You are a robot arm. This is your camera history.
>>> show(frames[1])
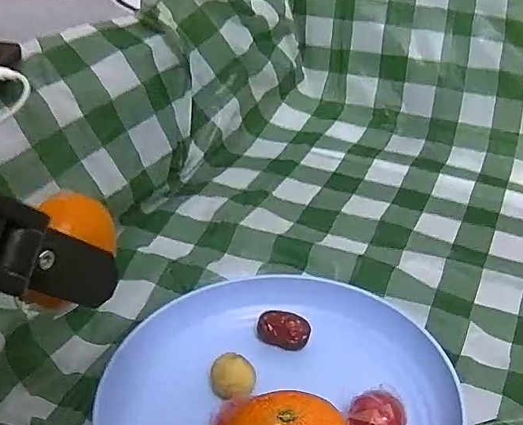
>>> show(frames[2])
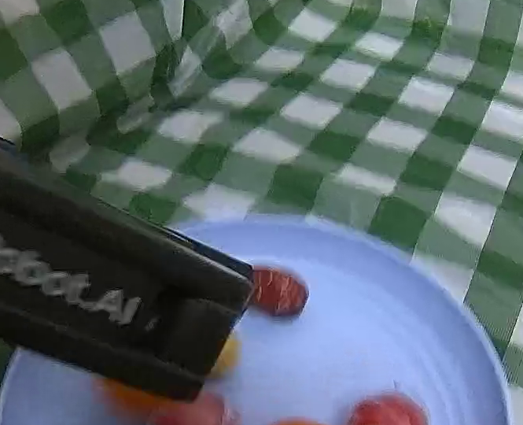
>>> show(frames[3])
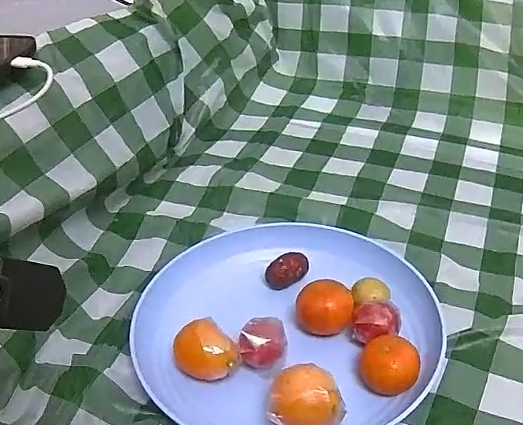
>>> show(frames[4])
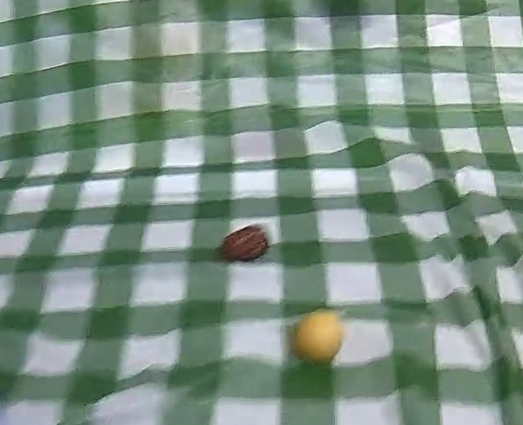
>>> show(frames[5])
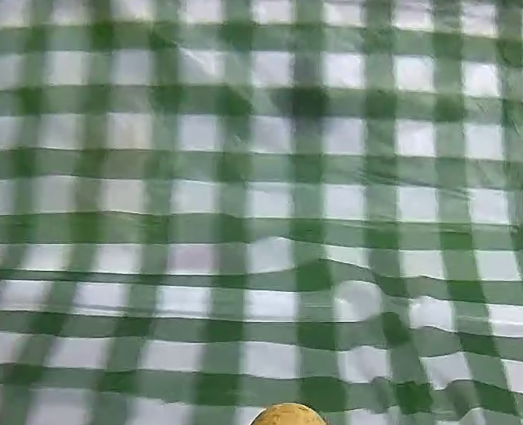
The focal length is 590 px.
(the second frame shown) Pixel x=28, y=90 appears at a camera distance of 30.5 cm.
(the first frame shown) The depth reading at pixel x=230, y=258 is 42.7 cm.
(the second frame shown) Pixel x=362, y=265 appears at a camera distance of 26.5 cm.
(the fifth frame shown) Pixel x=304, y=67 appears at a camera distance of 49.0 cm.
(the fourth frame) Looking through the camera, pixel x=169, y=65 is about 51.9 cm away.
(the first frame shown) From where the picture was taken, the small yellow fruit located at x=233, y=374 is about 31.4 cm away.
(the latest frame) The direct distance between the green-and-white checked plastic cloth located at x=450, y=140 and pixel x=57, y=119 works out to 33.5 cm.
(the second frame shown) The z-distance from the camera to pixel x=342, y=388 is 22.9 cm.
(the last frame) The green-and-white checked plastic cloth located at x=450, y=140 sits 48.0 cm from the camera.
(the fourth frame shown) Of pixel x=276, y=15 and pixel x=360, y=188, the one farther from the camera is pixel x=276, y=15.
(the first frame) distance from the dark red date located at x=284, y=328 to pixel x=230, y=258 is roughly 9.7 cm
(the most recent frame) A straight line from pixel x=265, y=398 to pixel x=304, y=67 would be 28.7 cm long.
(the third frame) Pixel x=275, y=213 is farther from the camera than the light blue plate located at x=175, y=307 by 9.5 cm.
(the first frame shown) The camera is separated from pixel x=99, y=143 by 42.5 cm.
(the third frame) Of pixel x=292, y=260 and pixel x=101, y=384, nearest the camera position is pixel x=101, y=384.
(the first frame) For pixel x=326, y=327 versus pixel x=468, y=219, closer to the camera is pixel x=326, y=327.
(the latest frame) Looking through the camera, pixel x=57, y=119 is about 48.7 cm away.
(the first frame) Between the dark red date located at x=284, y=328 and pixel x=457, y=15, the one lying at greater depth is pixel x=457, y=15.
